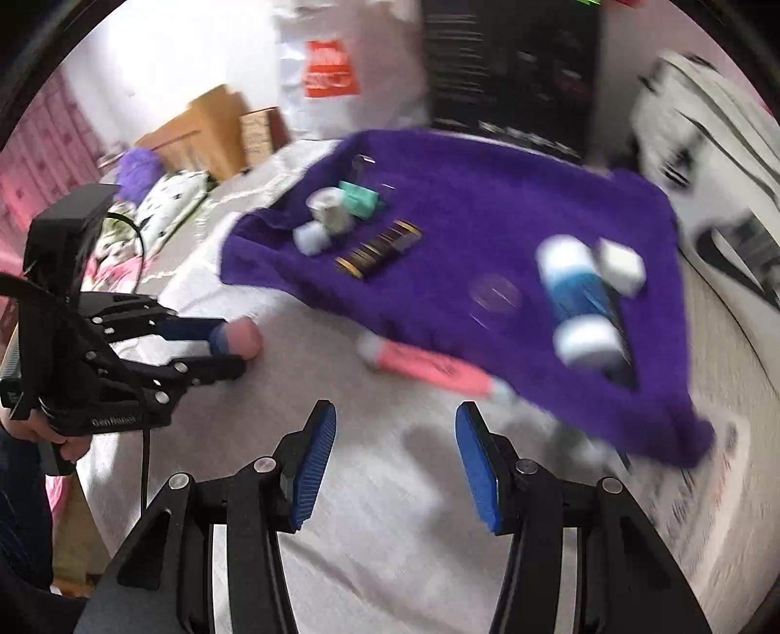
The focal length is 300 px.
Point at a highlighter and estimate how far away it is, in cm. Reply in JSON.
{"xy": [429, 366], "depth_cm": 16.0}
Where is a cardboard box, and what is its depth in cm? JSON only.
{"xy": [204, 131], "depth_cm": 60.2}
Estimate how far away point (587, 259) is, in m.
0.149
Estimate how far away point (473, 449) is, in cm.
9.3
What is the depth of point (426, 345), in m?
0.162
